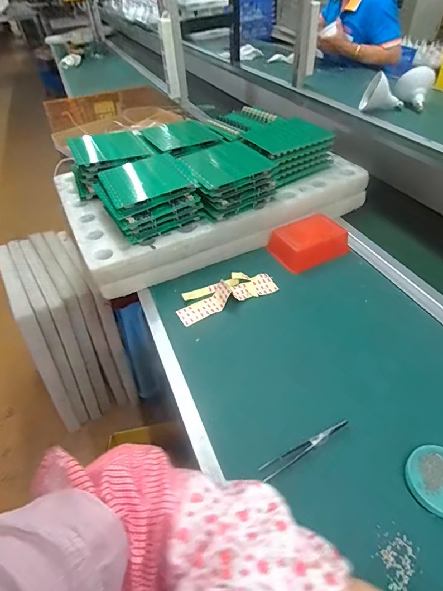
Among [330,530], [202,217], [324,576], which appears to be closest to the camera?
[324,576]

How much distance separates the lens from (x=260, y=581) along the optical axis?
0.213 m

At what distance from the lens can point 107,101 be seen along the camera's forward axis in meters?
1.534

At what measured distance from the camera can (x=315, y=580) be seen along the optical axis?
0.210 meters

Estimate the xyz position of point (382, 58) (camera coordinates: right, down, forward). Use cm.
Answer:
(71.3, -104.6, 151.3)

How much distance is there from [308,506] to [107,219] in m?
0.543

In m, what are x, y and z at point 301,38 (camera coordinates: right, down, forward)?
(0.299, -0.968, 1.287)

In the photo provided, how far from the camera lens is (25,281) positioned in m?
0.935

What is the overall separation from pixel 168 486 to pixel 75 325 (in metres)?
0.776

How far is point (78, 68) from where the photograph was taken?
2149mm

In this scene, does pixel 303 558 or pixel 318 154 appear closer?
pixel 303 558

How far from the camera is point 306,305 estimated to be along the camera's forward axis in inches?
21.44

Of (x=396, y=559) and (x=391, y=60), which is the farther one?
(x=391, y=60)

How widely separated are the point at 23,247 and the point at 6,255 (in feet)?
0.170

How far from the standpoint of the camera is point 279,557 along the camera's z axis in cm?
21.9

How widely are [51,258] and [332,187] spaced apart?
0.802 metres

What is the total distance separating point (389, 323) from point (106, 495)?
17.22 inches

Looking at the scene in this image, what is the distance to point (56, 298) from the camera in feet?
2.887

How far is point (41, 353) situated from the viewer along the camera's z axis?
3.127ft

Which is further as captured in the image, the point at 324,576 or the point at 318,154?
the point at 318,154

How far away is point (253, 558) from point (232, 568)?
1.4cm

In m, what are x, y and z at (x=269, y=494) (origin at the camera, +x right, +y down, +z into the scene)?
(0.037, 0.154, 0.264)

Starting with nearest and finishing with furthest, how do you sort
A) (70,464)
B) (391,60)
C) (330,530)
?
(70,464) → (330,530) → (391,60)
